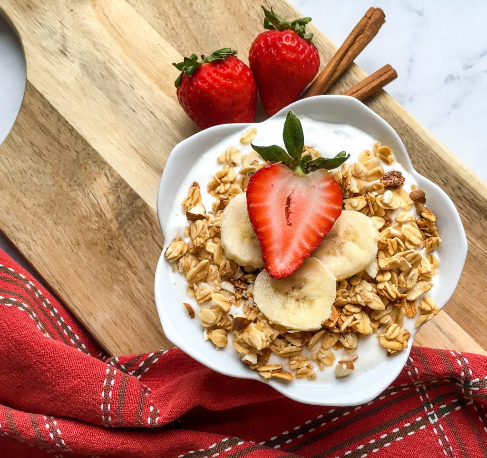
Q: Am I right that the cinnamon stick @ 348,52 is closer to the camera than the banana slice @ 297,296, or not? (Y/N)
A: N
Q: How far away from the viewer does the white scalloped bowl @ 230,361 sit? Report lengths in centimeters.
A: About 30 centimeters
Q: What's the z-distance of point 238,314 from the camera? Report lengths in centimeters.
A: About 30 centimeters
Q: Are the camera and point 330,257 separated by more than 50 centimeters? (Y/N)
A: N
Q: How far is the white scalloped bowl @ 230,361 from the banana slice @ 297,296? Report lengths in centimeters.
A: About 4 centimeters
